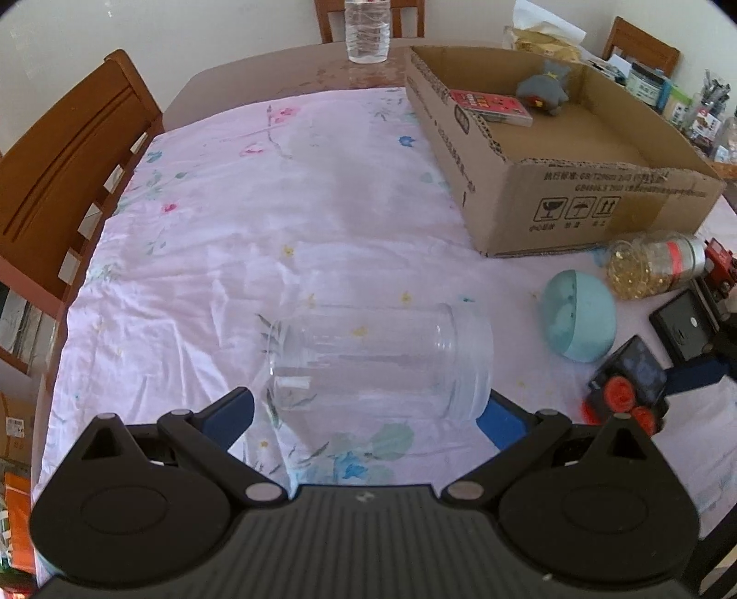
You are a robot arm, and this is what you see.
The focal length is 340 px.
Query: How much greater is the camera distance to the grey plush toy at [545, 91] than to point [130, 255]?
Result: 5 cm
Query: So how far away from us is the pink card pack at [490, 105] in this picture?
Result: 28 cm
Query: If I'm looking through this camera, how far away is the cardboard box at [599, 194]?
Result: 16 cm
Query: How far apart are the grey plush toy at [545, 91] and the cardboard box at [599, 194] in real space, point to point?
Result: 20 cm
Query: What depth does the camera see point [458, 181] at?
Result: 22 cm
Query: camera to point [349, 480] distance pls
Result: 14 cm
